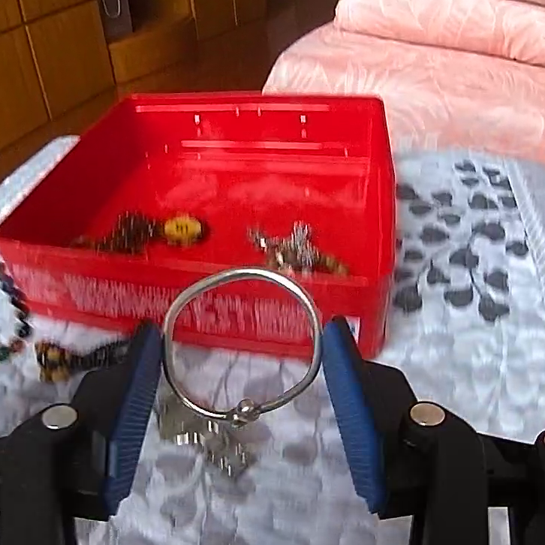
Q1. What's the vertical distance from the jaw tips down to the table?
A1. ~11.9 cm

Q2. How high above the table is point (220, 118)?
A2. ~3.8 cm

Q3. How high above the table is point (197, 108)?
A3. ~4.8 cm

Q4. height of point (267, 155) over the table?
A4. ~0.0 cm

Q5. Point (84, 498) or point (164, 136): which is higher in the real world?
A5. Point (84, 498)

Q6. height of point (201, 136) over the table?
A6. ~1.9 cm

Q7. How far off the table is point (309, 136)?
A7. ~2.1 cm

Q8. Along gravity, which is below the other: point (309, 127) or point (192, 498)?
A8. Point (192, 498)

